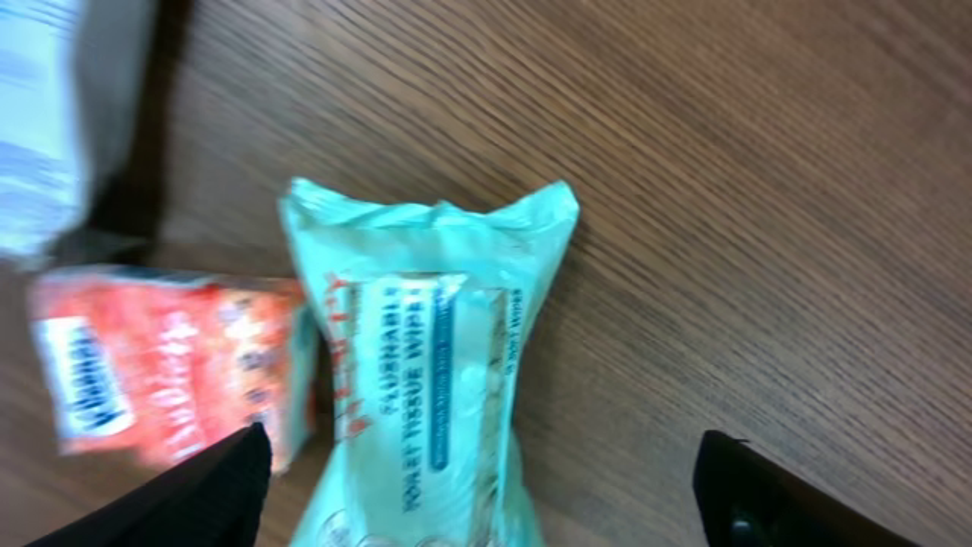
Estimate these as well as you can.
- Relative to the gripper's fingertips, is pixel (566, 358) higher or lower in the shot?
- Higher.
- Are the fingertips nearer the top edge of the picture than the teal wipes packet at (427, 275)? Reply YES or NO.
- NO.
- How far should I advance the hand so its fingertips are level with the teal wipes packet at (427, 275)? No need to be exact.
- 4 cm forward.
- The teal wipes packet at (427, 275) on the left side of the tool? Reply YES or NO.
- YES
